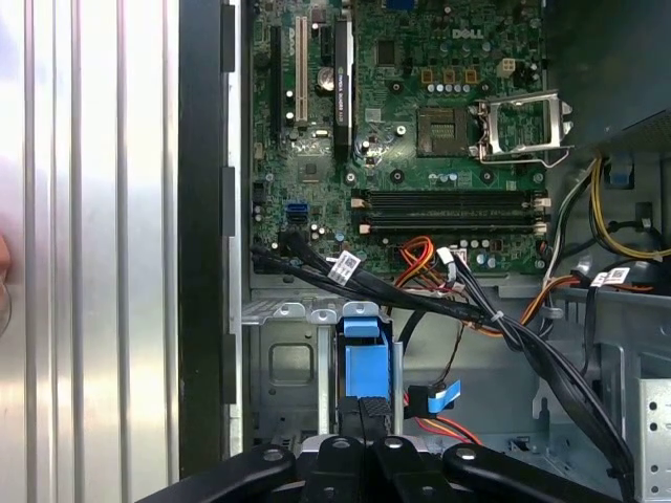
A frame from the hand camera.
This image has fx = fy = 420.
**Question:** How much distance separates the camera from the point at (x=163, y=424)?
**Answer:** 35.8 cm.

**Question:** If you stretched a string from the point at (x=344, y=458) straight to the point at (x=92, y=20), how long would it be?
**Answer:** 42.1 cm.

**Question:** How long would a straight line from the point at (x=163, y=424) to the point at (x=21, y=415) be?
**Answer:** 12.2 cm.

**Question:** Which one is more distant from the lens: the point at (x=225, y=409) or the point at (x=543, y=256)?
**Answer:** The point at (x=543, y=256).

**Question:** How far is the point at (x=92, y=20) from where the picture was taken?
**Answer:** 36.1 cm.

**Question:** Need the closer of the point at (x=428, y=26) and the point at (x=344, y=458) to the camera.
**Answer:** The point at (x=344, y=458).

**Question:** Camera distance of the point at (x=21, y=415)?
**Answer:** 35.5 cm.

